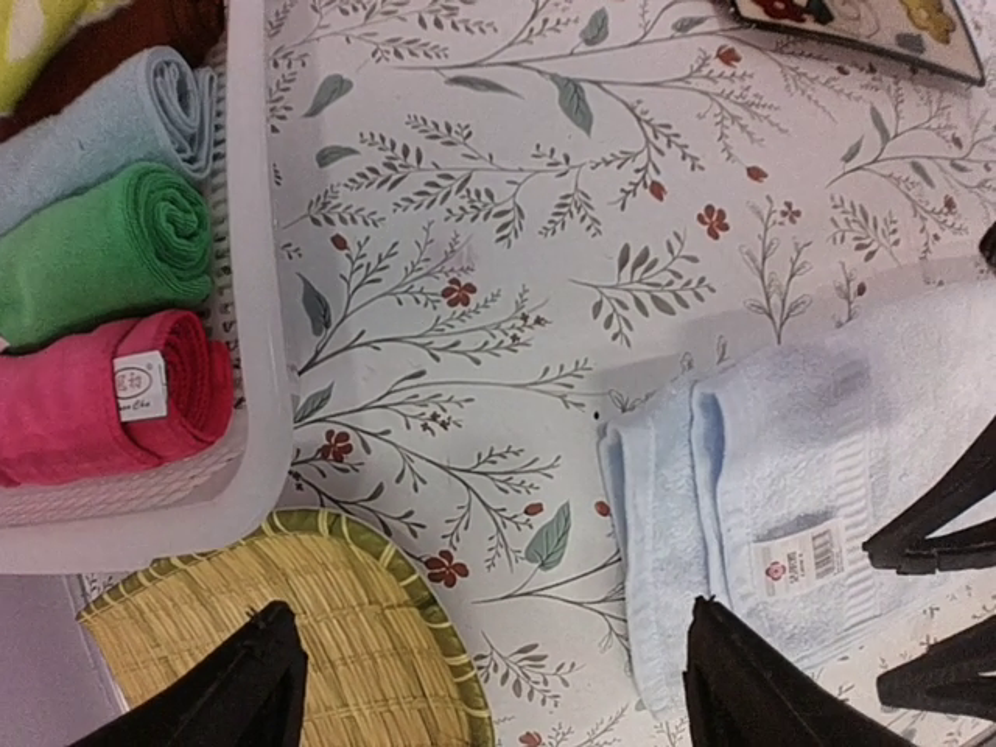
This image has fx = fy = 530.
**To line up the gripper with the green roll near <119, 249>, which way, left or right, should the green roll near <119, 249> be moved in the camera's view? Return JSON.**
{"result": "right"}

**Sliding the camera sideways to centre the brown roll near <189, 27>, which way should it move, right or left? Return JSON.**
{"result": "left"}

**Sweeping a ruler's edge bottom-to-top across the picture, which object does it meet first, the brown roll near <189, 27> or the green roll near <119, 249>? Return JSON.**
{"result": "the green roll"}

